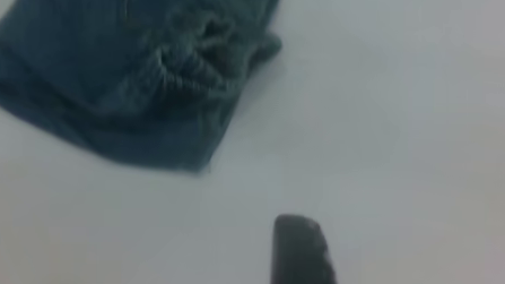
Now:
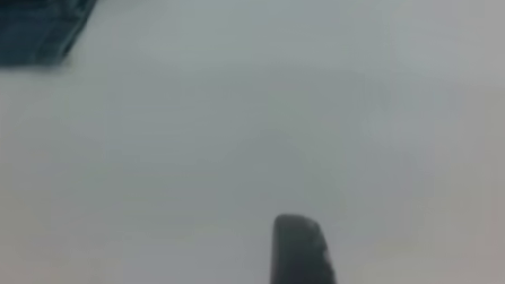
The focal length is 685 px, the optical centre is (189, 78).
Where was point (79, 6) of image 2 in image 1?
[219, 123]
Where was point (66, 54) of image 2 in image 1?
[207, 163]
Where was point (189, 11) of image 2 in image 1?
[307, 131]
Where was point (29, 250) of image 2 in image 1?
out of view
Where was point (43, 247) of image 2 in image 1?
out of view
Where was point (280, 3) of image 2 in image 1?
[385, 130]
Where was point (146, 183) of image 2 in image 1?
[267, 279]
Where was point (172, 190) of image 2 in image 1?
out of view
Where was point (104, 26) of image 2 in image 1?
[237, 139]
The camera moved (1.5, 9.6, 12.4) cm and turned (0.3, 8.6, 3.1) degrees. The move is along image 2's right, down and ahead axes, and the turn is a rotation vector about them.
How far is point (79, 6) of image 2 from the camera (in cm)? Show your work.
In image 1: (219, 123)
Lens distortion: small
With the camera's turn undone = (219, 123) rotated by (-0.3, -8.6, -3.1) degrees = (118, 128)
Shift in y = 128 - 6 = 122 px
Pixels from centre = 128 - 78 = 50 px
Depth = (focal length × move down - pixels from centre × move ahead) / shift = (685 × 9.6 - 50 × 12.4) / 122 = (6576 - 620) / 122 = 5956 / 122 = 48.8 cm
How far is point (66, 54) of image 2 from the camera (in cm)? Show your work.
In image 1: (207, 163)
Lens distortion: small
With the camera's turn undone = (207, 163) rotated by (-0.3, -8.6, -3.1) degrees = (108, 169)
Shift in y = 169 - 54 = 115 px
Pixels from centre = 169 - 78 = 91 px
Depth = (focal length × move down - pixels from centre × move ahead) / shift = (685 × 9.6 - 91 × 12.4) / 115 = (6576 - 1128.4) / 115 = 5447.6 / 115 = 47.4 cm
